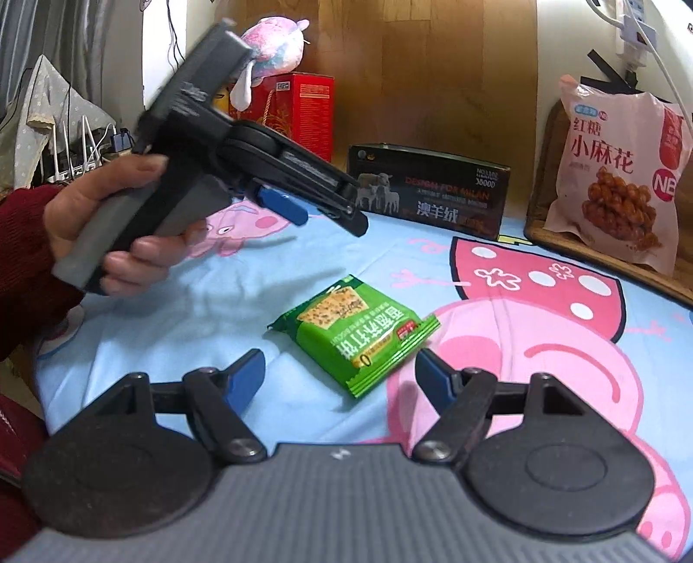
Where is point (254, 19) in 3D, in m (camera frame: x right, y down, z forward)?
(-0.191, -0.596, 0.539)

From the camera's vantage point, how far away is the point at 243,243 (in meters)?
0.314

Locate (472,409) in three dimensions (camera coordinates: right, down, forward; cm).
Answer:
(3.3, 3.2, 7.2)

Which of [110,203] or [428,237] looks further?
[428,237]

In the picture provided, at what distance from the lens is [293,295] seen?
0.782 ft

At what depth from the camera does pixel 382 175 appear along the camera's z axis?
379 mm

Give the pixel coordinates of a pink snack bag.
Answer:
(619, 181)

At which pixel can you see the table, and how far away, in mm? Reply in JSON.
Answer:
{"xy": [268, 282], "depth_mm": 253}

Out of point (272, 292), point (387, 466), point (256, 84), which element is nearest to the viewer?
point (387, 466)

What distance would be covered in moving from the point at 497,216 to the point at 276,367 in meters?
0.289

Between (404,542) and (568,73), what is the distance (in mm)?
569

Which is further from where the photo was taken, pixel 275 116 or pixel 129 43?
pixel 129 43

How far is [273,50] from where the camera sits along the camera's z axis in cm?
45.1

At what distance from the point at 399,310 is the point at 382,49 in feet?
1.634

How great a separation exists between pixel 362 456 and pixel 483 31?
0.551m

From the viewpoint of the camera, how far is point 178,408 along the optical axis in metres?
0.086

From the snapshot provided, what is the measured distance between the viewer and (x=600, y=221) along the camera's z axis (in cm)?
31.2

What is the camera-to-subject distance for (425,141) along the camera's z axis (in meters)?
0.503

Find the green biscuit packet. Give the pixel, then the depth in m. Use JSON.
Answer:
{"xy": [354, 333], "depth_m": 0.173}

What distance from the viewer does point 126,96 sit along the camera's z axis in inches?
27.27
